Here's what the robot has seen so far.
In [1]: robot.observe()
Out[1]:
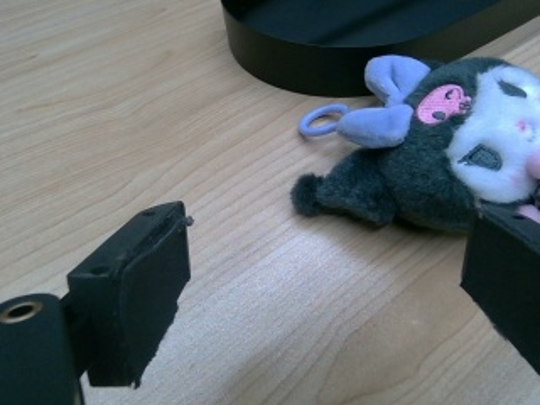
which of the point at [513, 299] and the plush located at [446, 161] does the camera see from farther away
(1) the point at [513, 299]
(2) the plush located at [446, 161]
2
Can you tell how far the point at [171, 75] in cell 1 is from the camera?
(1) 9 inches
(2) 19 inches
1
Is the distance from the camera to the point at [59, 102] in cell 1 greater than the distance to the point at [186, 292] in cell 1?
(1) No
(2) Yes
2
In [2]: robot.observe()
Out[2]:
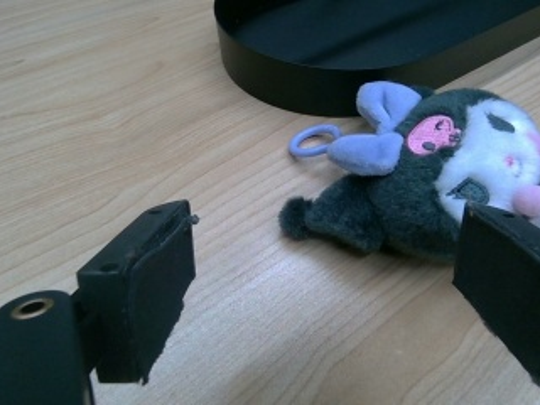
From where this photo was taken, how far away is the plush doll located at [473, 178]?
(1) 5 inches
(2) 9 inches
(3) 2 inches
1
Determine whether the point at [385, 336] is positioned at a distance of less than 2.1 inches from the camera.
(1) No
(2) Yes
1
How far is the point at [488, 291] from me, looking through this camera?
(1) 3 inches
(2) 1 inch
1
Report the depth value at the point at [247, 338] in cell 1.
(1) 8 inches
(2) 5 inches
2
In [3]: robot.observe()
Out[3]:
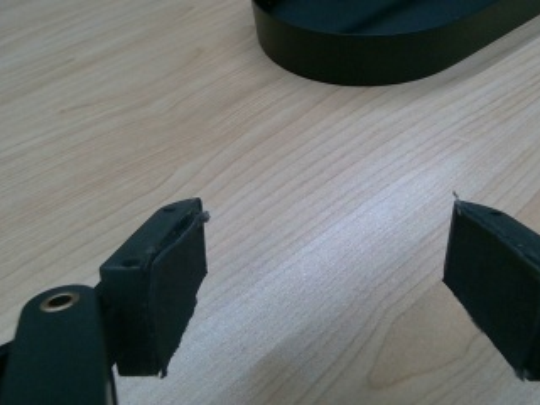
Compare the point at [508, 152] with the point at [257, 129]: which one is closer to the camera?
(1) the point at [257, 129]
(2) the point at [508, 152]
2
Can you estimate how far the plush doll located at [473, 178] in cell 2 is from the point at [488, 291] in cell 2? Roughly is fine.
2 inches
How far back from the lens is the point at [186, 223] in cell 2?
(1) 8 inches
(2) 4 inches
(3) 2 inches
2
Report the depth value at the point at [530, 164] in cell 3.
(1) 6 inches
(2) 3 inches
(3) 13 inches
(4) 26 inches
1
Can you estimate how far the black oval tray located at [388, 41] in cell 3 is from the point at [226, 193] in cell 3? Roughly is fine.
4 inches
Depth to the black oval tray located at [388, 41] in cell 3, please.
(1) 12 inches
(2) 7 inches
2
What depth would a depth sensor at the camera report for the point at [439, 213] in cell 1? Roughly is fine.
5 inches
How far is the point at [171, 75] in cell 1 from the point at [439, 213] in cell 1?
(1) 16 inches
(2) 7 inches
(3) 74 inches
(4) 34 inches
2
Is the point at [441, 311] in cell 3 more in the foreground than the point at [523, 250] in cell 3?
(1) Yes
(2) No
2
